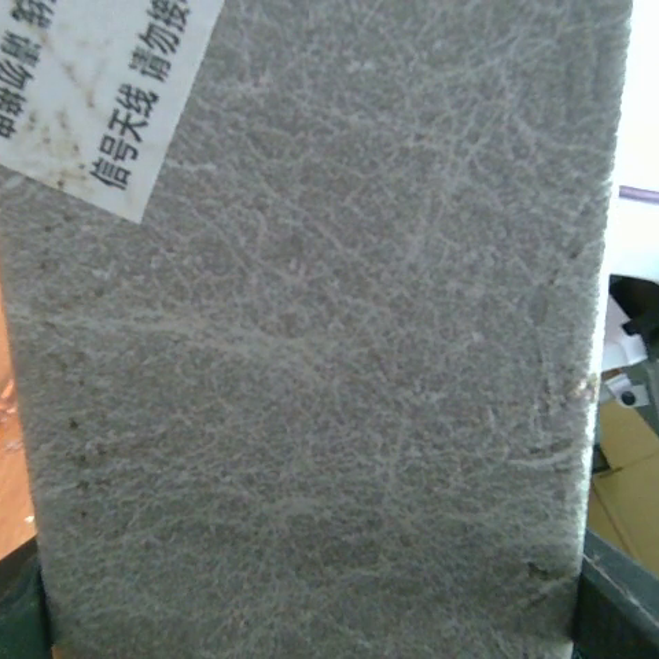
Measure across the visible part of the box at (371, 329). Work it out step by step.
Actual size ≈ 6.2 cm
Edges: (8, 329), (602, 329)
Size in pixels = 602 - 8 = 594 px
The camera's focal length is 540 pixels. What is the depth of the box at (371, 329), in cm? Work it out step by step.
Depth = focal length × actual size / size in pixels = 540 × 6.2 / 594 = 5.6 cm
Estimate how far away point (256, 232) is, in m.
0.054
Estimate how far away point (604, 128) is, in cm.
5.0
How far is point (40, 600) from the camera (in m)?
0.064
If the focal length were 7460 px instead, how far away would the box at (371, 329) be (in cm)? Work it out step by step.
Depth = focal length × actual size / size in pixels = 7460 × 6.2 / 594 = 77.9 cm
